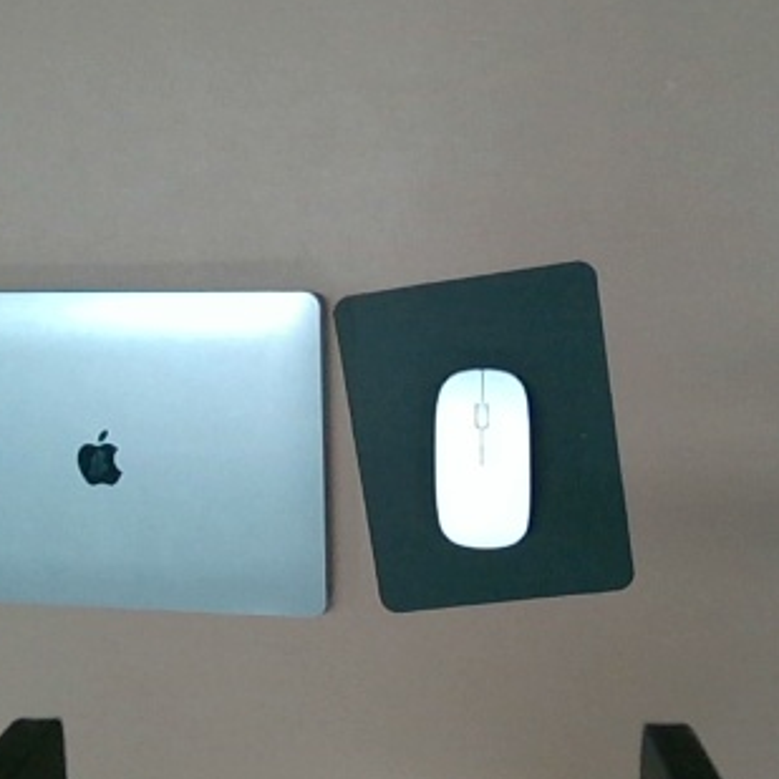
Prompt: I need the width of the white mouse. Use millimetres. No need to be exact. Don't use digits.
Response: fifty-seven millimetres

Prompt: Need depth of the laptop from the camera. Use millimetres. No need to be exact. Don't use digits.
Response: six hundred forty-three millimetres

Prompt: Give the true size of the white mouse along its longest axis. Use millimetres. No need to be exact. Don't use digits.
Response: one hundred eleven millimetres

